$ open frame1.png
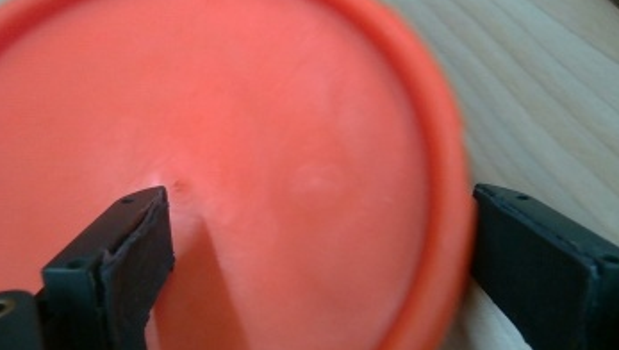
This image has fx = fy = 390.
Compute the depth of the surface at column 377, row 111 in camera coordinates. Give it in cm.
10.5 cm
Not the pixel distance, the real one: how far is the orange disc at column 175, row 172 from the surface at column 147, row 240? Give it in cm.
2.9 cm
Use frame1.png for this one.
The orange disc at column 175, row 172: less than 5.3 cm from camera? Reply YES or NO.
NO
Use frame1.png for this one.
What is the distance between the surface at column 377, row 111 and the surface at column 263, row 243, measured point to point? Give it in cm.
4.6 cm
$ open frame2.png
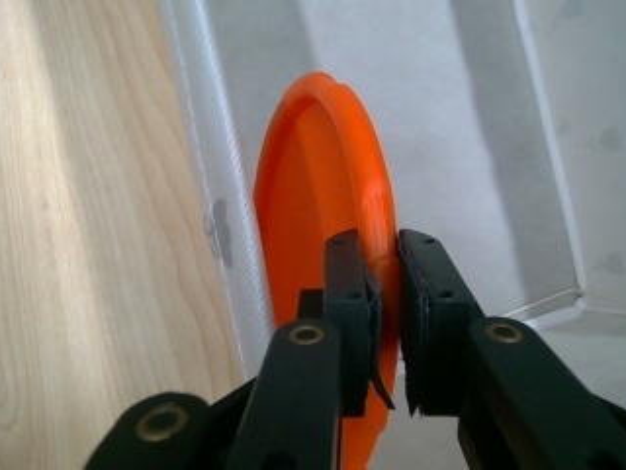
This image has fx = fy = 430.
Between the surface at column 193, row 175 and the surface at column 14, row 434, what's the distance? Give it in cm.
18.7 cm
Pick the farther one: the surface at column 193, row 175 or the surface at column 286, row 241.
the surface at column 193, row 175
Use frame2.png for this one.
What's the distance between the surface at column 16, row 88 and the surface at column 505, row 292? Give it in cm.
36.3 cm
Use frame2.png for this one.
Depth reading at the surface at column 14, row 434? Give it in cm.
26.5 cm
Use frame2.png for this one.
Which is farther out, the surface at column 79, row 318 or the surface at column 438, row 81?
the surface at column 438, row 81
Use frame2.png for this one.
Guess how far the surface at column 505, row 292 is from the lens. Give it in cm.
32.2 cm
